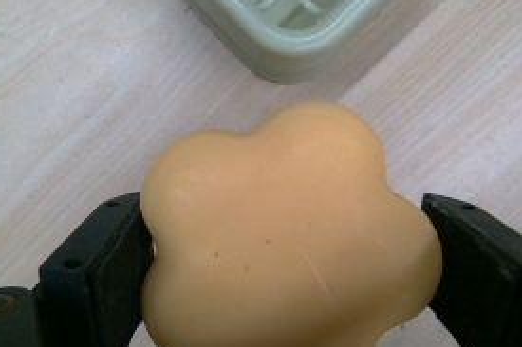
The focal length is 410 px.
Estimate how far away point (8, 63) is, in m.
0.156
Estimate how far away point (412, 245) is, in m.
0.084
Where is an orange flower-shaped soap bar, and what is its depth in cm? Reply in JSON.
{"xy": [298, 262], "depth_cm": 8.0}
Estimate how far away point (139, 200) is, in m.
0.094
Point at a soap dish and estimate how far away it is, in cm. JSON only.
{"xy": [283, 31], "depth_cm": 12.3}
